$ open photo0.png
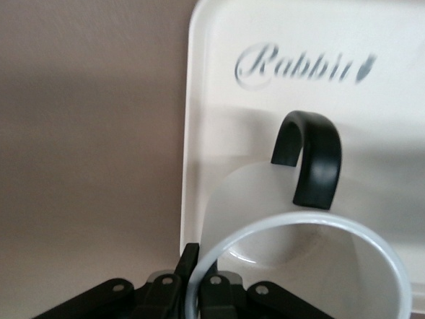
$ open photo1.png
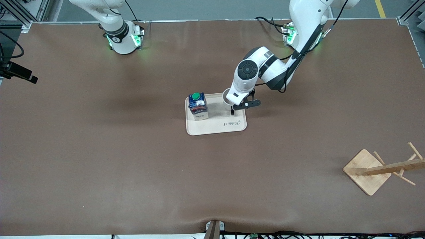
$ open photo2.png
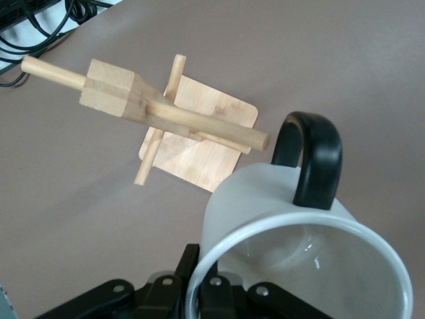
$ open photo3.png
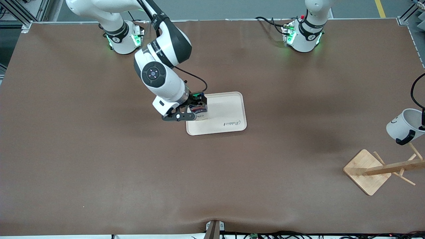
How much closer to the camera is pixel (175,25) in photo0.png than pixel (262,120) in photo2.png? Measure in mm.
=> 293 millimeters
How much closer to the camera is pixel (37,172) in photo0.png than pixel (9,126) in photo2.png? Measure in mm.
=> 293 millimeters
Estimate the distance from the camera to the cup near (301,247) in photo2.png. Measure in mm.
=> roughly 201 millimeters
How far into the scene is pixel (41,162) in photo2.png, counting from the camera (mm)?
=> roughly 506 millimeters
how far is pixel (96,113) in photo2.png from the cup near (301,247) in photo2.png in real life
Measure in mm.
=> roughly 425 millimeters
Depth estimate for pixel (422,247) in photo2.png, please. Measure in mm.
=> roughly 453 millimeters
